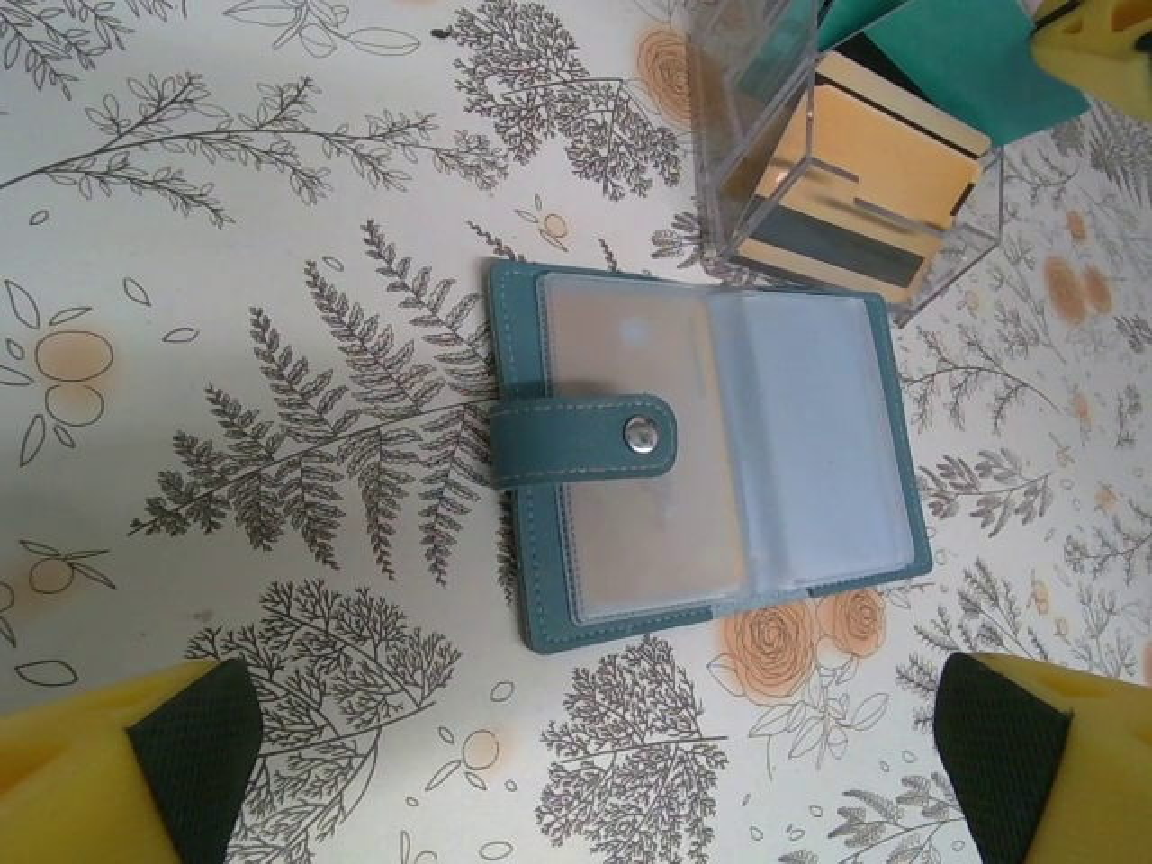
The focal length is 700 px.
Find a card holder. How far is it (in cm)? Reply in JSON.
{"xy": [702, 459], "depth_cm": 20.4}
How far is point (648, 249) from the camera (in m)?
0.225
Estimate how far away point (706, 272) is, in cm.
23.7
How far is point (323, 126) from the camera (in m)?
0.177
